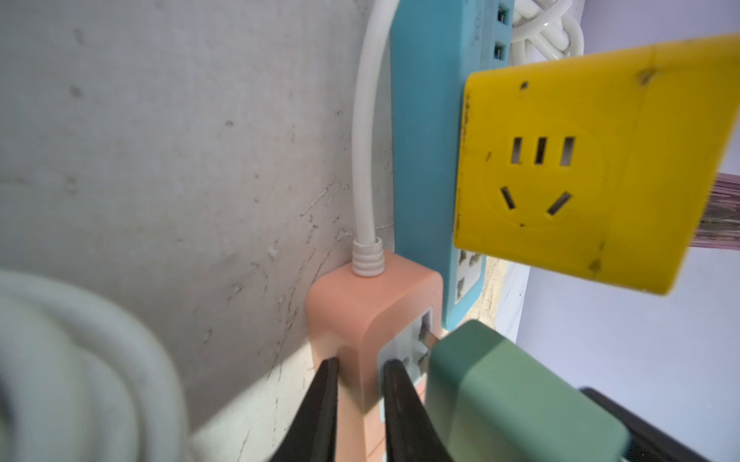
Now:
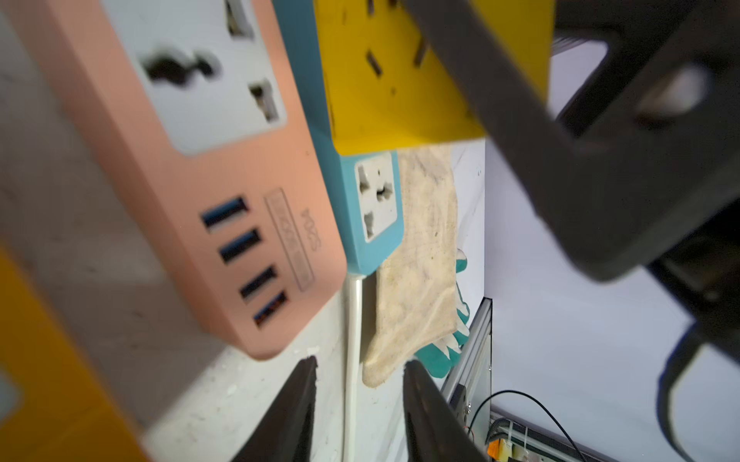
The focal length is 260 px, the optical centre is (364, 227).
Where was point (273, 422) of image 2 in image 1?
on the gripper
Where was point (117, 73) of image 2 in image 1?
out of view
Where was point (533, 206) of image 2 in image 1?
moved
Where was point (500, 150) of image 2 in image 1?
moved
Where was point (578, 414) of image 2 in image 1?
out of view
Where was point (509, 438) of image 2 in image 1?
out of view
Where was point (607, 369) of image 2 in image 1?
out of view
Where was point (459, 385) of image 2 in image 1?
out of view
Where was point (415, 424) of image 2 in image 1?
on the gripper
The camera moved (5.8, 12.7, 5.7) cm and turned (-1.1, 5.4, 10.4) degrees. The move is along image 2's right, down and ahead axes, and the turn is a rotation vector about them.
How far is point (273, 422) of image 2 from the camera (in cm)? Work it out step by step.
In image 1: it moves with the camera, so can't triangulate
Estimated depth: about 6.5 cm
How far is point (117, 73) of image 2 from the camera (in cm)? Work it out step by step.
In image 1: out of view, so can't triangulate
Estimated depth: about 5.1 cm
